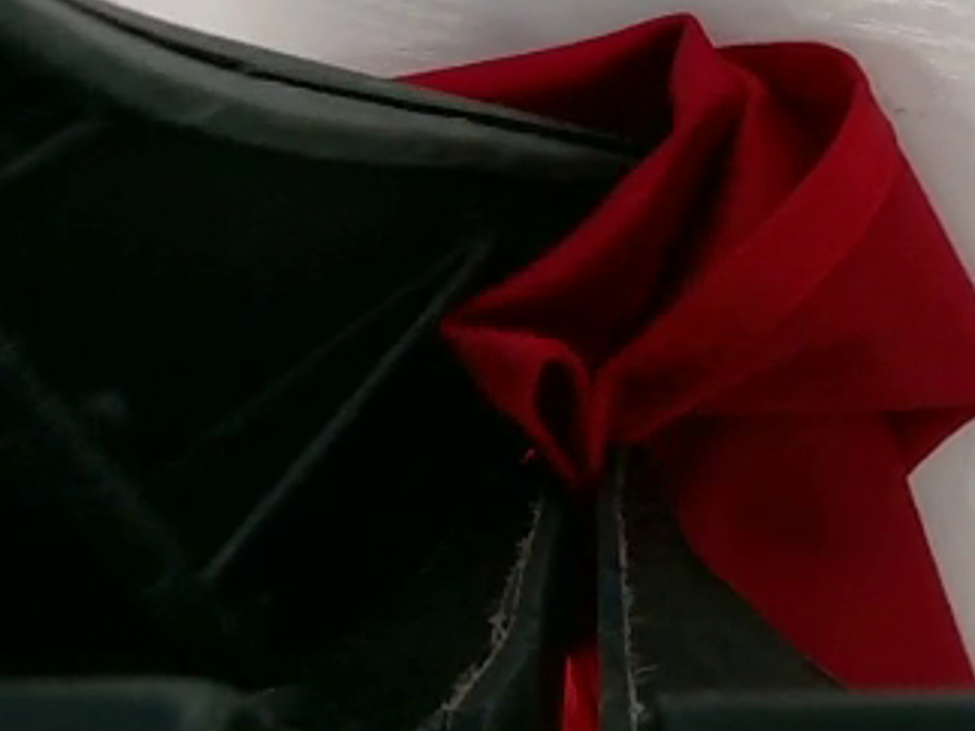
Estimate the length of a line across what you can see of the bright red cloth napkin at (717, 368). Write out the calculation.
Real size ≈ 5.3 cm
Edge pixels: (545, 458), (950, 248)
Size in pixels = √((950 - 545)² + (458 - 248)²) = 456 px
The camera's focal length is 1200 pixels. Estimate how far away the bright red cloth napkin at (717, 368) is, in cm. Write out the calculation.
Depth = focal length × real size / size in pixels = 1200 × 5.3 / 456 = 13.9 cm
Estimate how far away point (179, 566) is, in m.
0.10
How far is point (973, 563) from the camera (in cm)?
16.7
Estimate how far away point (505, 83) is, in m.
0.15
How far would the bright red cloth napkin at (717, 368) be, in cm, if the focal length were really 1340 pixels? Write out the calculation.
Depth = focal length × real size / size in pixels = 1340 × 5.3 / 456 = 15.6 cm
